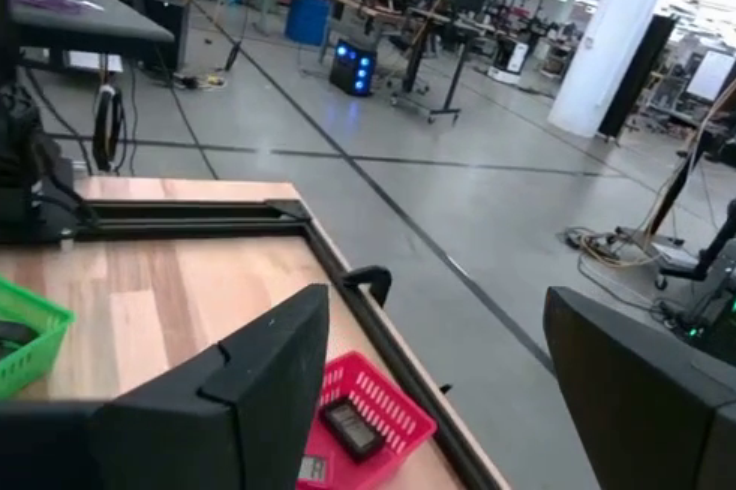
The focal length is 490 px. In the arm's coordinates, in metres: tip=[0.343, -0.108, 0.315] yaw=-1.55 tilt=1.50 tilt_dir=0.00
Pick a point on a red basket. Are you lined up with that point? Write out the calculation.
Red basket: pixel (356, 379)
Going straight down, the gripper lands: below the image
Error right in the image ≈ 0.033 m
Error up in the image ≈ 0.284 m
Image right, in the arm's axes = (cos(yaw), sin(yaw)) = (cos(-1.55), sin(-1.55)) = (0.021, -1.000)
Image up, in the arm's axes = (-sin(yaw), cos(yaw)) = (1.000, 0.021)
Move = error right × image right + error up × image up = 0.033 × (0.021, -1.000) + 0.284 × (1.000, 0.021) = (0.285, -0.027) m
Target = tip + move = (0.343, -0.108) + (0.285, -0.027) = (0.628, -0.135) m
Distance to move = √(0.285² + (-0.027)²) = 0.286 m
Lined up (within 0.02 m)? 0.286 ≥ 0.02, so no
